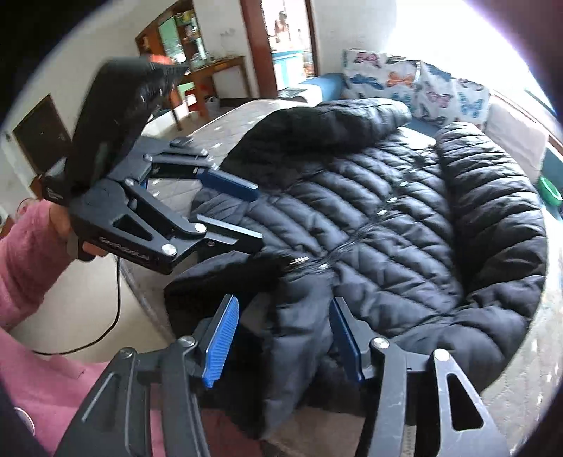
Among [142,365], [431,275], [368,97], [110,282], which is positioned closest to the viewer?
[142,365]

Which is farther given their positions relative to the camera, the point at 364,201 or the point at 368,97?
the point at 368,97

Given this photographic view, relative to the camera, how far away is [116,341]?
20.3 centimetres

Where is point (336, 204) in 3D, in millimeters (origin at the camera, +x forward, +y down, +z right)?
(266, -46, 68)

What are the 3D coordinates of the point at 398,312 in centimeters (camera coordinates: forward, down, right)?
(16.8, 6.5, 10.5)

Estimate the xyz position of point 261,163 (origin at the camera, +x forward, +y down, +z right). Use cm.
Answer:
(32.5, -12.1, -3.2)

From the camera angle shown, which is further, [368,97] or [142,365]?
[368,97]

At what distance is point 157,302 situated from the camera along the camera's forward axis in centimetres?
24.9

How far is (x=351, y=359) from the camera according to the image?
7.2 cm

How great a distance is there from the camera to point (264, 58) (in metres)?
1.53

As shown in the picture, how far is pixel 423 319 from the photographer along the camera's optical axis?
0.16 meters

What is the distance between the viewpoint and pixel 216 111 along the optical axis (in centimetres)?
207.4

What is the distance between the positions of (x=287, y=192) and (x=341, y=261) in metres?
0.13

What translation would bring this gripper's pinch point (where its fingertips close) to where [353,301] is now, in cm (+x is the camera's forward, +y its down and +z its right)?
(5.6, 1.9, 6.4)

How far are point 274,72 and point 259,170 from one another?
2.05 meters

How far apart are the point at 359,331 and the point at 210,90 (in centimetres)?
282.5

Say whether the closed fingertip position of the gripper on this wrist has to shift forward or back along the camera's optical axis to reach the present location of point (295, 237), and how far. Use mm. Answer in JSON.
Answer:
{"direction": "forward", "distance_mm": 104}

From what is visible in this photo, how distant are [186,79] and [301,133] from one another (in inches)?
77.85

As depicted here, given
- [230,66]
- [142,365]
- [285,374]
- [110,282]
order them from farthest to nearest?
[230,66]
[110,282]
[285,374]
[142,365]

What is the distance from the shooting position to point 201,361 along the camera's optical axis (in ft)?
0.22

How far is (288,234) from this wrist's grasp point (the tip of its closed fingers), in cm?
11.6

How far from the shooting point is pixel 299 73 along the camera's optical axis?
2.21 metres

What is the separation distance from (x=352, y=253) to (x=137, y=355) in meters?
0.21

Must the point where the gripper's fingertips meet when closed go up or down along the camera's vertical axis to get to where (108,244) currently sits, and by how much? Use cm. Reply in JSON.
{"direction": "up", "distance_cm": 3.4}

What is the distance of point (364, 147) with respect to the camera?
1.075ft

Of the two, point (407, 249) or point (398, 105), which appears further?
point (398, 105)

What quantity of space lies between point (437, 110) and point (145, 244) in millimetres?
1526
